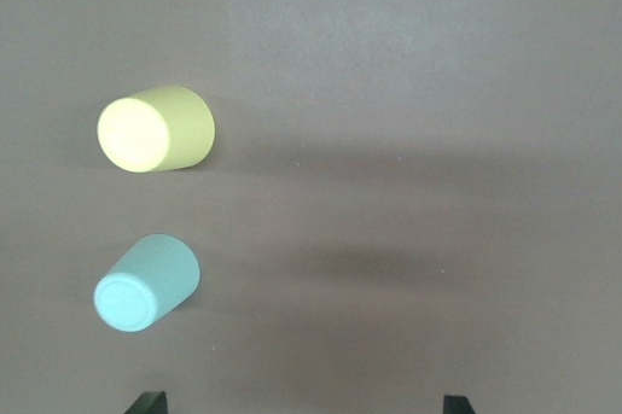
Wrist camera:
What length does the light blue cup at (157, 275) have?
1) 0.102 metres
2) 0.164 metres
1) 0.102 metres
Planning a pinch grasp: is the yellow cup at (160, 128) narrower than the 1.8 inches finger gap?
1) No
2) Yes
1) No
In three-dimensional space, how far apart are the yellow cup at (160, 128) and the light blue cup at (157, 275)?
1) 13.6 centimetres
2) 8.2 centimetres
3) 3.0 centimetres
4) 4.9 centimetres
1) 13.6 centimetres
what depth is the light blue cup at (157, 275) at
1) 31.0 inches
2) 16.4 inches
2) 16.4 inches
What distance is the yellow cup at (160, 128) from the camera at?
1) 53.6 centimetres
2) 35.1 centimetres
2) 35.1 centimetres
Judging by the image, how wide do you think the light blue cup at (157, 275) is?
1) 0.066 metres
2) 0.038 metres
1) 0.066 metres
